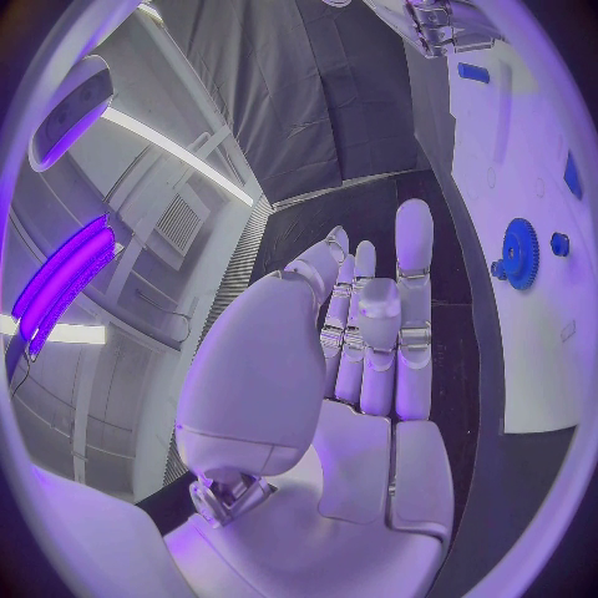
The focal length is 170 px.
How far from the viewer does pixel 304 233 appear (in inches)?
43.57

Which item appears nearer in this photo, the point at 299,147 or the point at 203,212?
the point at 299,147

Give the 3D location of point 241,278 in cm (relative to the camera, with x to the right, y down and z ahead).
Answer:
(-46.5, -13.9, 124.8)

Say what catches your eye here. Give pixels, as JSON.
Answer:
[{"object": "palm", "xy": [361, 412]}]

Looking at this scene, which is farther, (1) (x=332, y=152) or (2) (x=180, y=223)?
(2) (x=180, y=223)

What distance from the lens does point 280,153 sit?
3.454 ft

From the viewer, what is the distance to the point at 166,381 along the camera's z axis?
1.359m

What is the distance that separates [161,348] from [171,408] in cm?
52.5

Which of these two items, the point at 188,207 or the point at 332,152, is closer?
the point at 332,152

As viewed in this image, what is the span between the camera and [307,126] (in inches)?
34.42

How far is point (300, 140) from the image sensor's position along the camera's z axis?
952 millimetres

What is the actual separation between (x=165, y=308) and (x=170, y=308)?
0.224ft

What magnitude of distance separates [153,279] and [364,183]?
2.206 meters

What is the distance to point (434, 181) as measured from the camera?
0.793 meters

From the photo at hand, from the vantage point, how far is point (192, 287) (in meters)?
1.829

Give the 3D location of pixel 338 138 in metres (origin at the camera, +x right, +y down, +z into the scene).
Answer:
(0.240, -0.852, 0.905)

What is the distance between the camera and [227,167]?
202.5cm

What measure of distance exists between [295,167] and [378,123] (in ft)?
2.060
